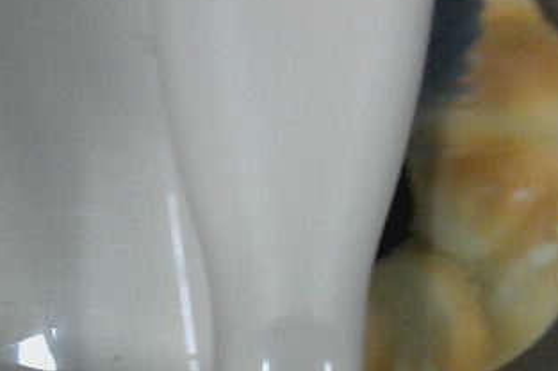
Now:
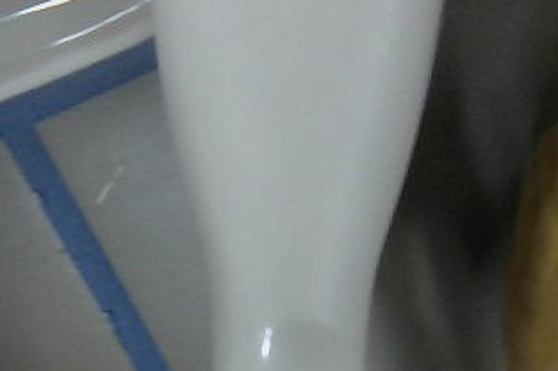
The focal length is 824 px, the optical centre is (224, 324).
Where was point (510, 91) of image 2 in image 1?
out of view
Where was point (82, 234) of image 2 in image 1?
out of view
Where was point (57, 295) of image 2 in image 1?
out of view
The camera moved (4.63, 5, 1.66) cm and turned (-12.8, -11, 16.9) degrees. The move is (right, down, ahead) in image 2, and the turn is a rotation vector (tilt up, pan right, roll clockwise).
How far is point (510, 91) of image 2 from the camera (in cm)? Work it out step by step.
Match in image 1: out of view, so can't triangulate
Depth: about 17.4 cm
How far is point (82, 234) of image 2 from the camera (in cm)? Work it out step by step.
Match in image 1: out of view, so can't triangulate
Depth: about 21.1 cm
